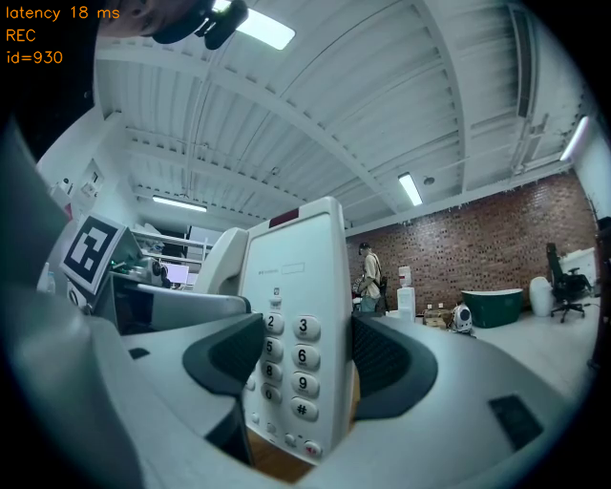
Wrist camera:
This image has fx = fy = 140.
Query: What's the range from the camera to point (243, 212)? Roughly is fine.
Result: About 362 cm.
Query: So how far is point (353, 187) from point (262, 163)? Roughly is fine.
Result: About 173 cm.
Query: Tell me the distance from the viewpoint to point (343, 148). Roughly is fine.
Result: About 174 cm.
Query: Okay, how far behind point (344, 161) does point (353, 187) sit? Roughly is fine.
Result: About 81 cm.
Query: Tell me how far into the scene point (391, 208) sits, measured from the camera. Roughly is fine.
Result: About 303 cm.
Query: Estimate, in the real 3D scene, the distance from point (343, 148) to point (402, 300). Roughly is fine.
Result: About 288 cm.
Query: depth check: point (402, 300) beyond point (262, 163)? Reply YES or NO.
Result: YES.
